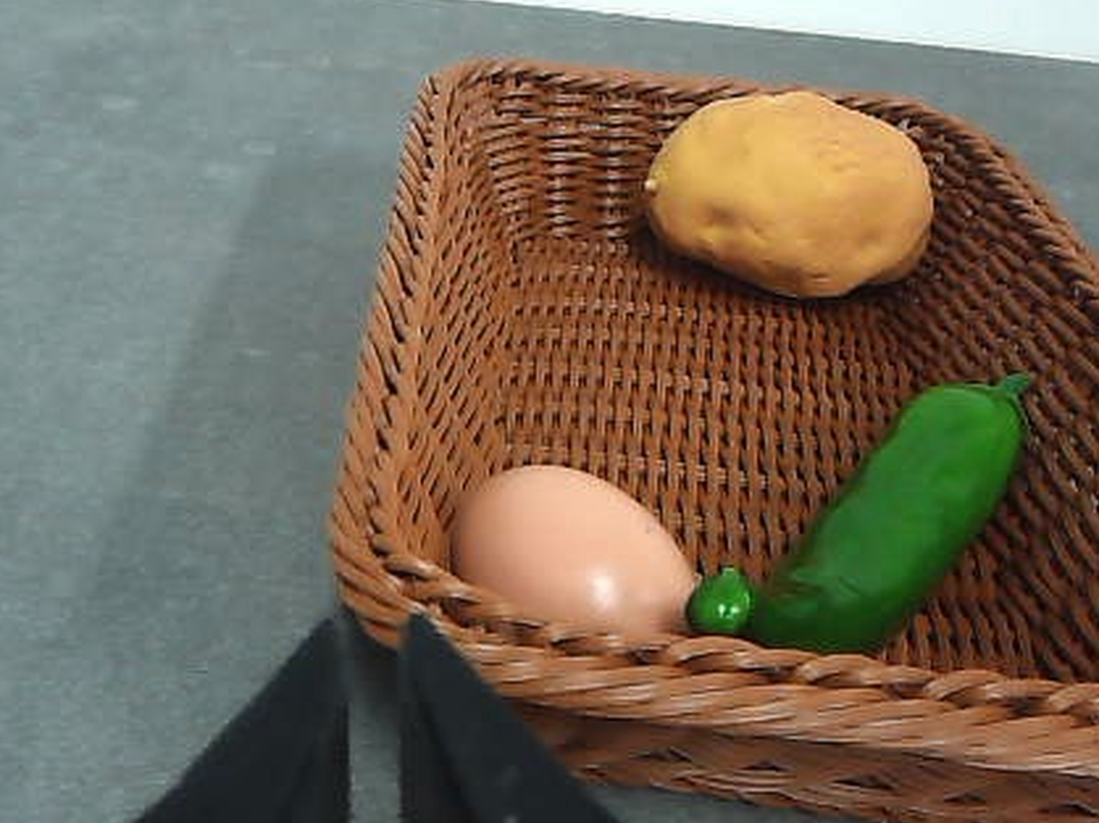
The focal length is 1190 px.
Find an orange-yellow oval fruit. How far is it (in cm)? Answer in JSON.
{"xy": [790, 195], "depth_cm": 36.6}
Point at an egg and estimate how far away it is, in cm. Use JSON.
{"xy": [566, 553], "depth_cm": 23.9}
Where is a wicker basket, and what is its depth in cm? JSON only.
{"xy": [421, 261], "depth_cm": 30.4}
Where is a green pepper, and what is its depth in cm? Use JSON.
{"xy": [895, 519], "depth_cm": 26.9}
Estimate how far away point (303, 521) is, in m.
0.31
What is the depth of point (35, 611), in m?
0.28
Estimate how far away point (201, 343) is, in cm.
37.8
